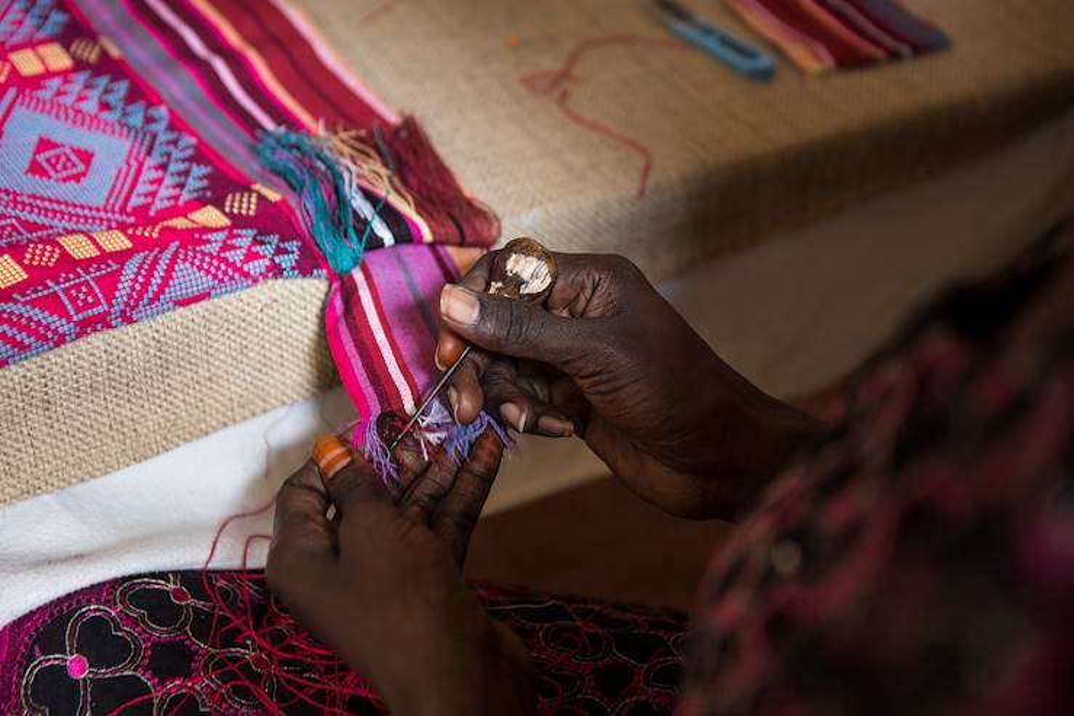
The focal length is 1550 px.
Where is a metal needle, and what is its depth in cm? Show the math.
Position in the image: (429, 398)
Edges: (388, 452), (470, 344)
Span in pixels = sqrt((470 - 388)^2 + (452 - 344)^2) = 136 px
Real span: about 6.3 cm
Depth = focal length * real span / span in pixels = 1550 * 6.3 / 136 = 71.8 cm
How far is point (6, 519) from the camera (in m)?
0.746
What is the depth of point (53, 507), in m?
0.762
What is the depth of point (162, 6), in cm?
91.6
